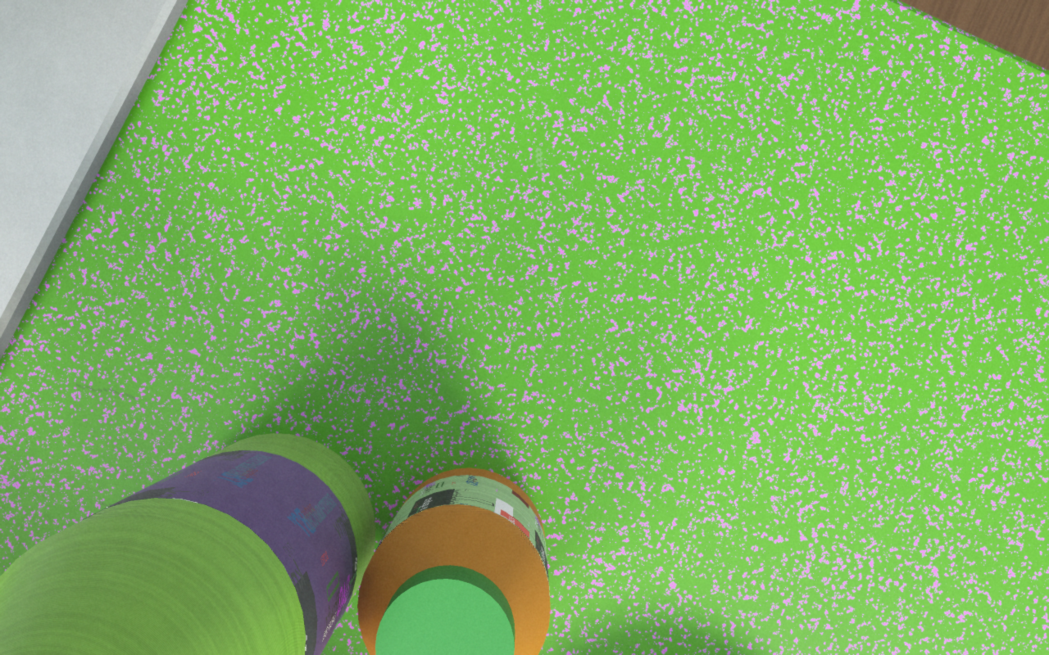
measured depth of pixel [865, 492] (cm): 36.0
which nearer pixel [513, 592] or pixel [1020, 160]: pixel [513, 592]
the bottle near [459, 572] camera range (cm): 26.1
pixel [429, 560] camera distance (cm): 27.2
